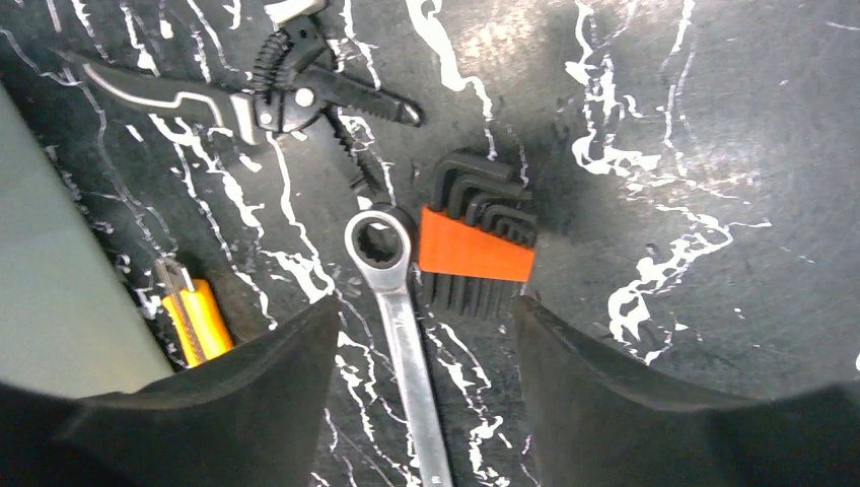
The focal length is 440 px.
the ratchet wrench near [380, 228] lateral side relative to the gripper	left
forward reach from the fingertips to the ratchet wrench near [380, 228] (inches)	2.4
